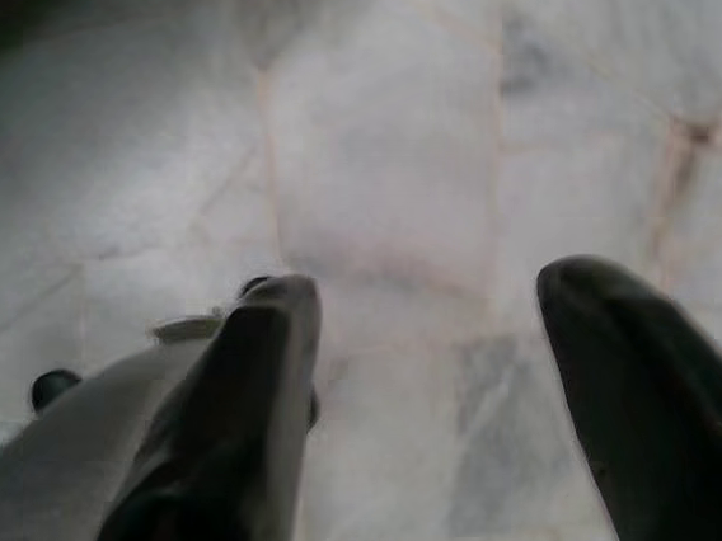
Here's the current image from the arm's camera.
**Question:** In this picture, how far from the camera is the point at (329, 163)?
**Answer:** The camera is 61.6 centimeters from the point at (329, 163).

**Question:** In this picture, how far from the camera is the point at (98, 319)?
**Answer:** The camera is 60.4 centimeters from the point at (98, 319).

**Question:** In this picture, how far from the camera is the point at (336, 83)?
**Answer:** The camera is 61.2 centimeters from the point at (336, 83).

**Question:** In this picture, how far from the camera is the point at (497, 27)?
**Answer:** The camera is 62.1 centimeters from the point at (497, 27).

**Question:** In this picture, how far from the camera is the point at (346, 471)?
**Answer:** The camera is 63.3 centimeters from the point at (346, 471).

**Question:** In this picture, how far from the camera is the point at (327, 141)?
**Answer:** The camera is 61.5 centimeters from the point at (327, 141).

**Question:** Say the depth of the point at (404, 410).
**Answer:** About 63.8 centimeters.

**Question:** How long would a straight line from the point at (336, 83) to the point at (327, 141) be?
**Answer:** Approximately 7.0 centimeters.

